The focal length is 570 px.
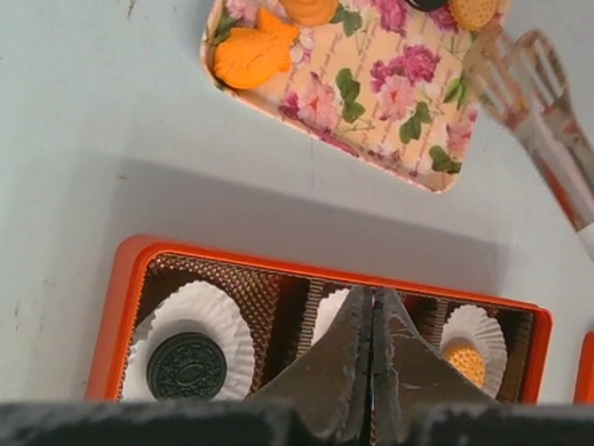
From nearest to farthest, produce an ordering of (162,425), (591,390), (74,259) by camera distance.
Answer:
1. (162,425)
2. (74,259)
3. (591,390)

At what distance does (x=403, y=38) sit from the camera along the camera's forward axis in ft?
1.36

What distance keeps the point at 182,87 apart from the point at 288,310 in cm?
15.1

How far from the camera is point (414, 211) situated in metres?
0.44

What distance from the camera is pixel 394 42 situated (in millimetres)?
413

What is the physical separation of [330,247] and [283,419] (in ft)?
1.22

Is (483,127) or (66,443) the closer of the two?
(66,443)

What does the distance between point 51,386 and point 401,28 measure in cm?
32.3

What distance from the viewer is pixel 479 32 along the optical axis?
44.6cm

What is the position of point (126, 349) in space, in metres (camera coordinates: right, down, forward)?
(-0.084, 0.063, 0.299)

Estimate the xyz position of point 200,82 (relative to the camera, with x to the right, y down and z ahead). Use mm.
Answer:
(-56, -85, 359)

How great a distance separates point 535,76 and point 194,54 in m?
0.21

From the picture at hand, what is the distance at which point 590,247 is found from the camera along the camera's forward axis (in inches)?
12.50

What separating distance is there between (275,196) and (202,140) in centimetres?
5.9

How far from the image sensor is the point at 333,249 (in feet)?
1.33

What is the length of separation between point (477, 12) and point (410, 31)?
0.06 metres

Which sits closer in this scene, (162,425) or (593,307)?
(162,425)

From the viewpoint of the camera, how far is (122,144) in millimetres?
342

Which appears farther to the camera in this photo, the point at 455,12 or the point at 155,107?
the point at 455,12

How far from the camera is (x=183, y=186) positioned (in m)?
0.36

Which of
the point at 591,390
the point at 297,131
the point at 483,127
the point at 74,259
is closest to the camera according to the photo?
the point at 74,259

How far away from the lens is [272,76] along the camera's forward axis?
0.38m

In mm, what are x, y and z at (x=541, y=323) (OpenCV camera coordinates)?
(195, 81, 435)
